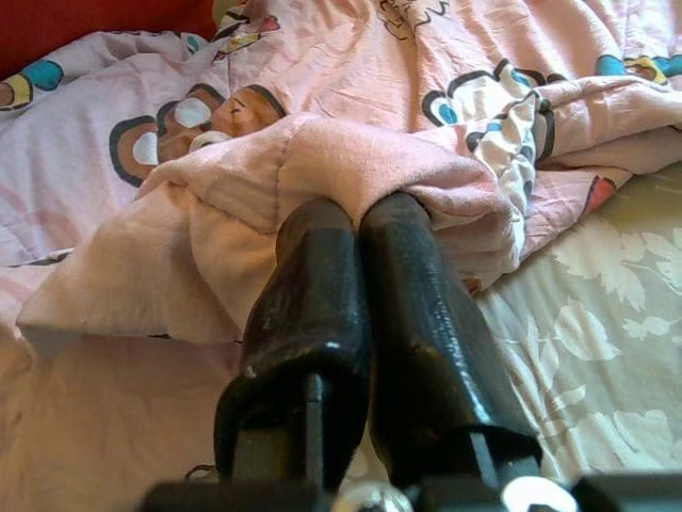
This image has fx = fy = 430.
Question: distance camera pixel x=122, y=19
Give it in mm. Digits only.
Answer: 486

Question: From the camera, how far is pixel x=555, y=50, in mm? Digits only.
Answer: 483

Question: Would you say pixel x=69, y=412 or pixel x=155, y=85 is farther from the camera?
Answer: pixel x=155, y=85

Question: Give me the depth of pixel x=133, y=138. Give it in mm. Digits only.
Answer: 398

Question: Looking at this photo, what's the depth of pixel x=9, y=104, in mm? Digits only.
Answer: 378

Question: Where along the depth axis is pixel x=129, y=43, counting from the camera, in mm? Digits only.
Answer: 495

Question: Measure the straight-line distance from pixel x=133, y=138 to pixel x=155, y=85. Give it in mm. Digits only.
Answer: 93

